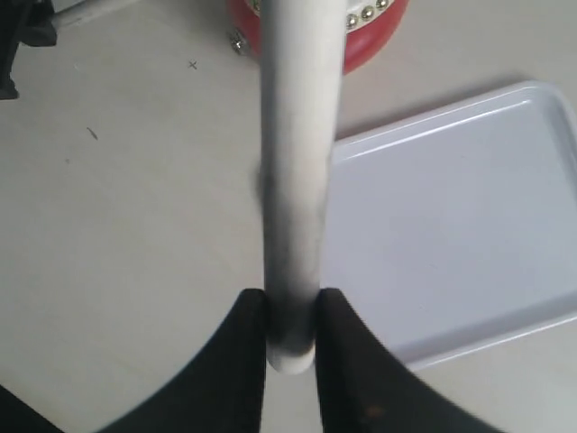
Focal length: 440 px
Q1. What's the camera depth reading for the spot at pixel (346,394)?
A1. 7.3 centimetres.

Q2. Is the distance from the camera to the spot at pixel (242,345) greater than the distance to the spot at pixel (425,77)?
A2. No.

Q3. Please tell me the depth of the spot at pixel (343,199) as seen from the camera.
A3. 37.6 centimetres.

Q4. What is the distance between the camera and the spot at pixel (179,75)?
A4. 39.5 centimetres.

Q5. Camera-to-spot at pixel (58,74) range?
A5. 39.9 centimetres.

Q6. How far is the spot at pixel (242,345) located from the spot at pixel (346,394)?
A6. 2.3 centimetres.

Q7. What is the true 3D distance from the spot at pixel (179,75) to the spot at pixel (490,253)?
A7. 30.5 centimetres.

